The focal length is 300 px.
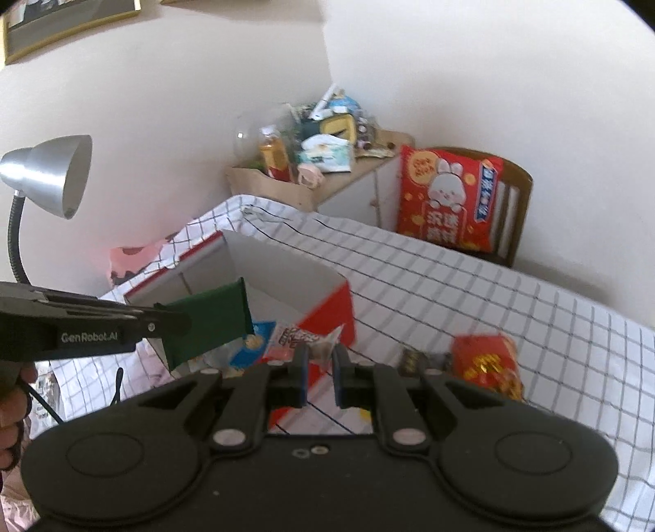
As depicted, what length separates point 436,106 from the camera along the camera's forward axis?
2.965 ft

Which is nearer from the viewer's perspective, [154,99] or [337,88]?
[154,99]

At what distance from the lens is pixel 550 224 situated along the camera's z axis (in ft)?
2.799

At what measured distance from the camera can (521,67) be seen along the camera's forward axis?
24.47 inches

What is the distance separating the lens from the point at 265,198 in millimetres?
798

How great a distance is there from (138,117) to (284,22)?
0.630 m

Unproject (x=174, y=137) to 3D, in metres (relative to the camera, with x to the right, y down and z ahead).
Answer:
(-0.408, -0.389, 0.703)

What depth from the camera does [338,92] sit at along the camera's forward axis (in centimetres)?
104.8

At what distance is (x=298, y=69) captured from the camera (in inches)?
36.52

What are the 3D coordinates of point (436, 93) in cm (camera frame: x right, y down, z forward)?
(40.0, -65.1, 87.5)

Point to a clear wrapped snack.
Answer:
[305,340]

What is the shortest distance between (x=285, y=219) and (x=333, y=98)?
63.2cm

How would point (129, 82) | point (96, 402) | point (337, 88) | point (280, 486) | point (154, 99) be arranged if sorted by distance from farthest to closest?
point (337, 88) > point (154, 99) > point (129, 82) > point (96, 402) > point (280, 486)

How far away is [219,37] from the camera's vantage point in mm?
664

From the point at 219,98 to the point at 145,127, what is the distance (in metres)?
0.247

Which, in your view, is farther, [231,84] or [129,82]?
[231,84]

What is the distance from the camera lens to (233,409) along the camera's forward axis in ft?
0.221

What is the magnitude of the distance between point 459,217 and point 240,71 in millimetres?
854
